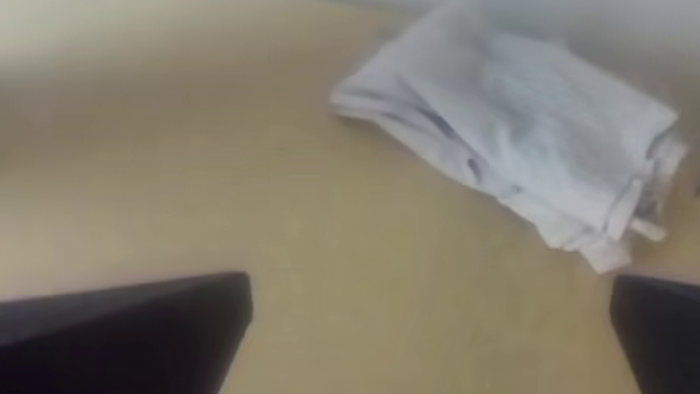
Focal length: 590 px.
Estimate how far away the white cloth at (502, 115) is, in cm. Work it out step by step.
Actual size ≈ 26.6 cm
Endpoints: (383, 48), (662, 206)
Size in the image = √((662 - 383)² + (206 - 48)²) = 321 px
Distance = focal length · actual size / size in the image = 590 · 26.6 / 321 = 48.9 cm
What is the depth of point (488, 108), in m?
0.469
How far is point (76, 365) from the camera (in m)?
0.056
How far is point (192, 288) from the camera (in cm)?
8.7
